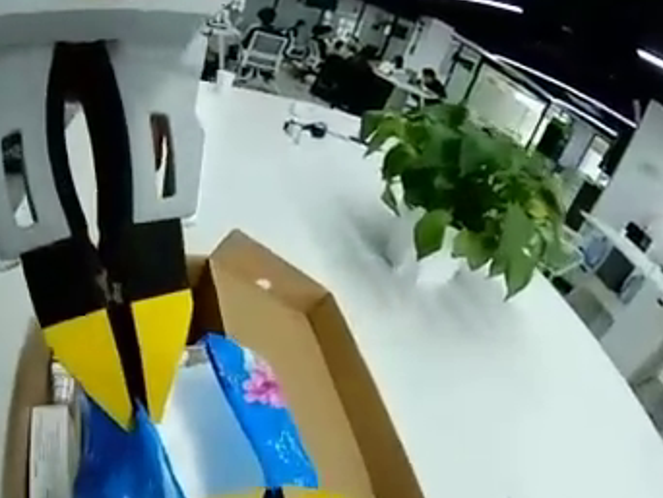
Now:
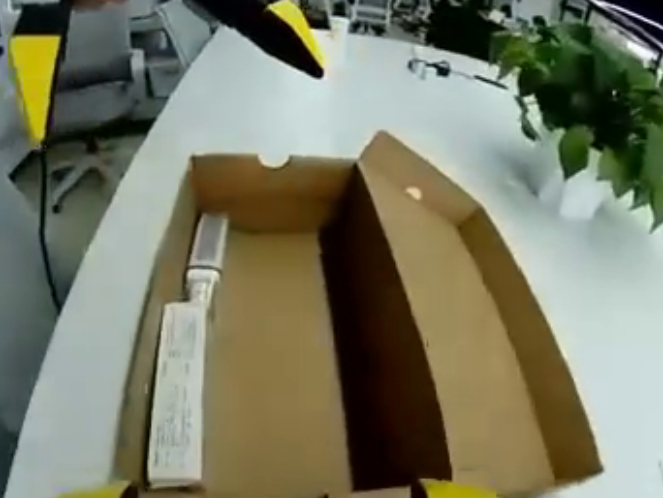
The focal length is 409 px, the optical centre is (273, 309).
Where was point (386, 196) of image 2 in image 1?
[233, 291]
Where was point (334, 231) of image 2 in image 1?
hidden
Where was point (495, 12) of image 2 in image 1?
[385, 63]
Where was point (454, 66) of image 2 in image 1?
[331, 127]
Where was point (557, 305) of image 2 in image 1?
[403, 379]
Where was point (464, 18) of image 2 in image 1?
[353, 68]
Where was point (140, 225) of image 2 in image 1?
[10, 306]
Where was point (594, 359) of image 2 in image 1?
[438, 428]
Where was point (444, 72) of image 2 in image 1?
[320, 133]
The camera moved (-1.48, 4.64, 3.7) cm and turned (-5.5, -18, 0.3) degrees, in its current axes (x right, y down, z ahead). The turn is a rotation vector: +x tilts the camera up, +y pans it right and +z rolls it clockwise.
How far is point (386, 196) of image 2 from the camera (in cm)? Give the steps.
Same point in image 1: (233, 291)
Lens distortion: too large to triangulate
Depth by eye ≈ 33.3 cm
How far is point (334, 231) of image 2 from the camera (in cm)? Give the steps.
Same point in image 1: hidden, so can't triangulate
Depth by eye ≈ 40.2 cm
